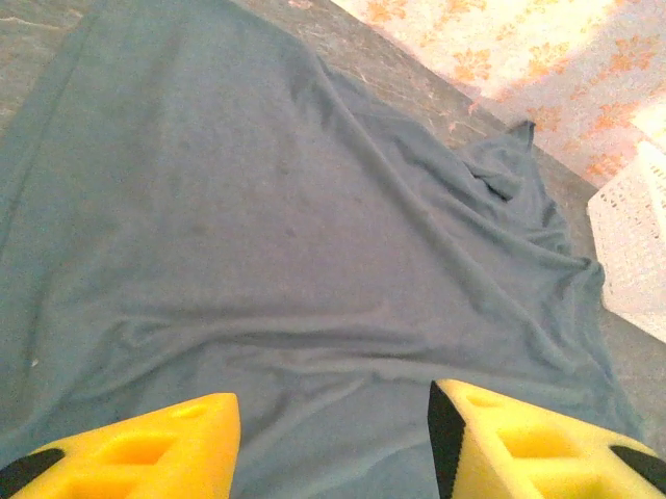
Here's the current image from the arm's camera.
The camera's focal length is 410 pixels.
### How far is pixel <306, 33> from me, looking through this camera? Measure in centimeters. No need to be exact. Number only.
45

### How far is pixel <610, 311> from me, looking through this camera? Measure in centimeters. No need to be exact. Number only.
54

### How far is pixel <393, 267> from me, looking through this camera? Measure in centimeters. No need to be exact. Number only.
38

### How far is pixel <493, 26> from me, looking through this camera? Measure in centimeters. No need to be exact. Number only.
50

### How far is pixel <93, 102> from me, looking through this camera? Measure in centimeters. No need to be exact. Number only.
29

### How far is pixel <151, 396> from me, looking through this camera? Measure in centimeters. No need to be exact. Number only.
24

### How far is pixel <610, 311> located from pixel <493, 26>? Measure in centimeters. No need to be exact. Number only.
40

